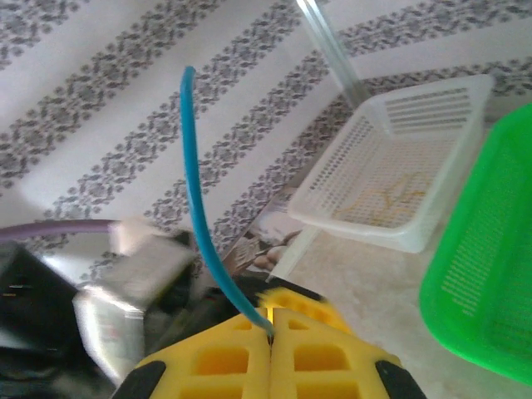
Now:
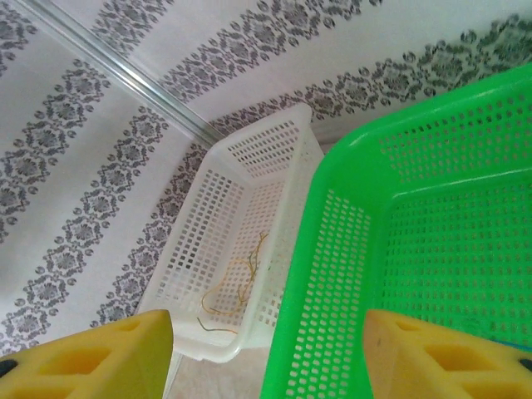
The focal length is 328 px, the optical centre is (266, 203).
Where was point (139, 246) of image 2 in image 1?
[275, 165]
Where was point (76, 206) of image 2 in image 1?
[246, 114]
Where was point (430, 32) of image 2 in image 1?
out of view
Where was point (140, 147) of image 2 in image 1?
[302, 83]
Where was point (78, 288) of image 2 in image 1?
[226, 180]
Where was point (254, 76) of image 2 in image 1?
[441, 44]
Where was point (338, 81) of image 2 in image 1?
[526, 62]
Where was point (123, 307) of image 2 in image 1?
[249, 209]
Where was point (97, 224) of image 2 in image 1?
[255, 134]
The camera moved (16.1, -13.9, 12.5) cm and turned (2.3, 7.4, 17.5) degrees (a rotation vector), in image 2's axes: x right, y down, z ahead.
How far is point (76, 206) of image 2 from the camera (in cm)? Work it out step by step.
In image 1: (246, 114)
Lens distortion: small
Without the rotation = (246, 114) rotated by (-2.3, -7.4, -17.5) degrees = (180, 143)
Shift in x = 180 − 76 = 104 px
Pixels from centre = 180 − 266 = -86 px
Depth = (focal length × move right − pixels from centre × move ahead) ÷ shift = (328 × 16.1 − (-86) × 12.5) ÷ 104 = (5280.8 − (-1075)) ÷ 104 = 6355.8 ÷ 104 = 61.1 cm
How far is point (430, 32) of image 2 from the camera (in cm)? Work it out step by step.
In image 1: out of view, so can't triangulate
Depth by eye ≈ 32.3 cm
